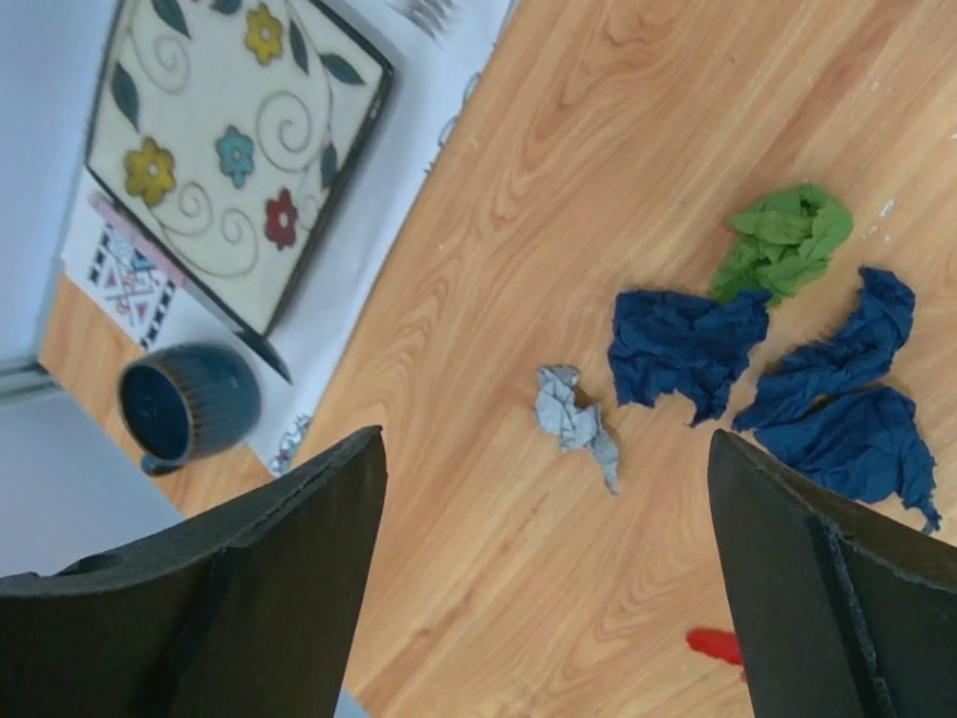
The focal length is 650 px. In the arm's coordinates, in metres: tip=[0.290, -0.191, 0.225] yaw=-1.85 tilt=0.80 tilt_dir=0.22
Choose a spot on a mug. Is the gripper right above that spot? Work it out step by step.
Mug: at (189, 403)
Spot straight below the gripper: (721, 329)
Error right in the image ≈ -0.338 m
Error up in the image ≈ -0.070 m
Image right, in the arm's axes = (cos(yaw), sin(yaw)) = (cos(-1.85), sin(-1.85)) = (-0.276, -0.961)
Image up, in the arm's axes = (-sin(yaw), cos(yaw)) = (0.961, -0.276)
Move = error right × image right + error up × image up = -0.338 × (-0.276, -0.961) + (-0.070) × (0.961, -0.276) = (0.026, 0.344) m
Target = tip + move = (0.290, -0.191) + (0.026, 0.344) = (0.316, 0.153) m
Length of the move = √(0.026² + 0.344²) = 0.345 m
Lined up (within 0.02 m)? 0.345 ≥ 0.02, so no
